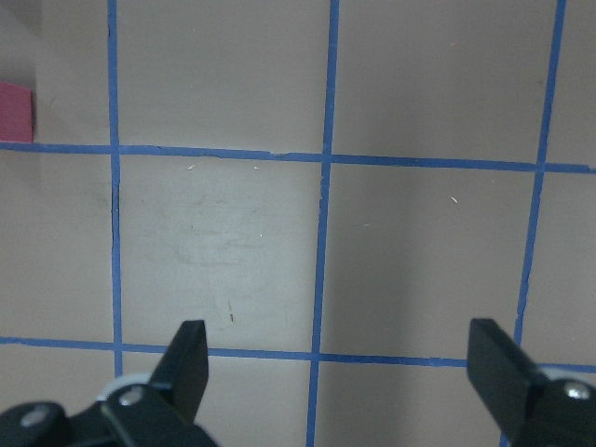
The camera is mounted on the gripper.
real distance point x=14, y=253 to point x=190, y=248: 21.0 centimetres
distance from point x=194, y=52 to point x=204, y=70: 2.1 centimetres
lens-to-point x=391, y=409 distance: 53.8 centimetres
distance camera to point x=14, y=253: 51.3 centimetres
